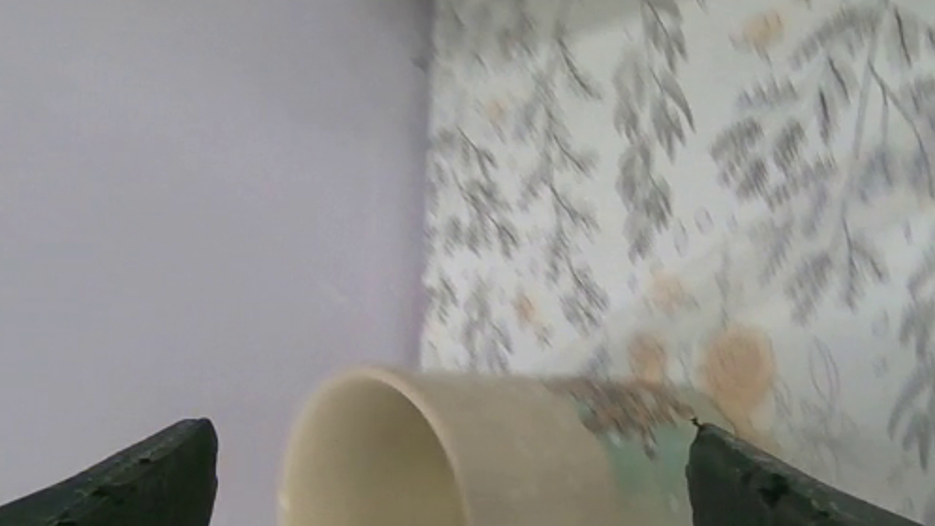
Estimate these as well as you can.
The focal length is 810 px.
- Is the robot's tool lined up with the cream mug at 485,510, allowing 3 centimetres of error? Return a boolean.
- false
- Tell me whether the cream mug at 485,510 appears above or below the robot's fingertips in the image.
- below
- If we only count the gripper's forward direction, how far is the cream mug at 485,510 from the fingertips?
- 1.0 centimetres
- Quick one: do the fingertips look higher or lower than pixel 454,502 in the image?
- higher
